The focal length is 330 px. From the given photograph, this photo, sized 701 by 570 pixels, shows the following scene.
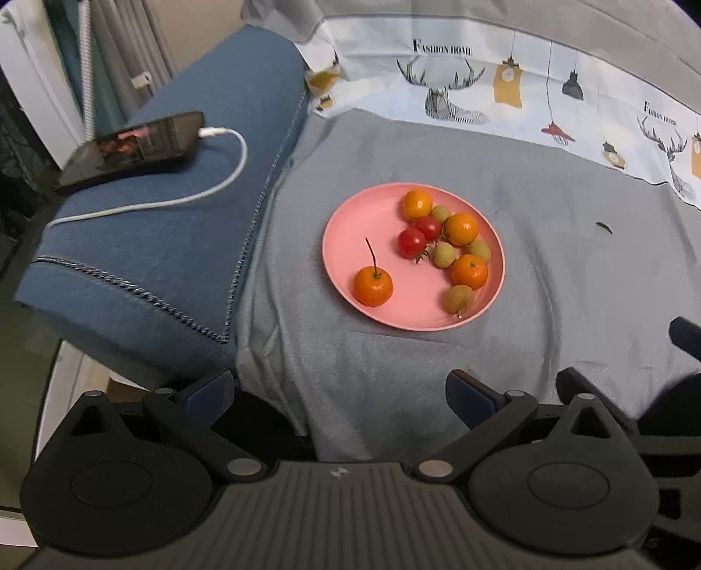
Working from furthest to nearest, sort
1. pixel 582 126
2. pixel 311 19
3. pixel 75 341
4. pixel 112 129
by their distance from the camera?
pixel 112 129
pixel 582 126
pixel 311 19
pixel 75 341

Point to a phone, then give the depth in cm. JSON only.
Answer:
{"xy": [132, 146], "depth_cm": 23.3}

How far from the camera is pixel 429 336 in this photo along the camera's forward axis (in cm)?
30.6

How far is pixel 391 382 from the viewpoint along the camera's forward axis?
285 millimetres

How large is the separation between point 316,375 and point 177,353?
129mm

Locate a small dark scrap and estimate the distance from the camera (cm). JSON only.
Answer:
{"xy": [605, 227], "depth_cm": 36.6}

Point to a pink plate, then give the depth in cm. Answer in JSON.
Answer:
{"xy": [351, 227], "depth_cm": 36.9}

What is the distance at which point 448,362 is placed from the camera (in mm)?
287

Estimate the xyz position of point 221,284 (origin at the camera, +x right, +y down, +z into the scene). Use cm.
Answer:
(-10.9, -0.8, 28.0)

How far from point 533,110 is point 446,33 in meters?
0.24

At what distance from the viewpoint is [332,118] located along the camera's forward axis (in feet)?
1.66

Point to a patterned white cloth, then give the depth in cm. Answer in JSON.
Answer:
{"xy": [526, 100], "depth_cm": 51.2}

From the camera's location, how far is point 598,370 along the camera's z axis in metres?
0.27

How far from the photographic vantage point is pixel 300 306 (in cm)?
32.5

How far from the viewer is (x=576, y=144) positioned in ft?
1.53

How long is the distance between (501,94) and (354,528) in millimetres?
732

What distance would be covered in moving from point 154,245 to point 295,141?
0.34 metres

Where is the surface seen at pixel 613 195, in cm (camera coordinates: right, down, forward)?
(46.8, -16.9, 39.7)

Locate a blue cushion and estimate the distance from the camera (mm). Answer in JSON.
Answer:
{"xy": [167, 245], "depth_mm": 220}

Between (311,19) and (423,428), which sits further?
(311,19)

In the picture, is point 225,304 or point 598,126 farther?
point 598,126

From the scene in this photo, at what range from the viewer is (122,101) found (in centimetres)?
55.2

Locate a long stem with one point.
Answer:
(374,260)
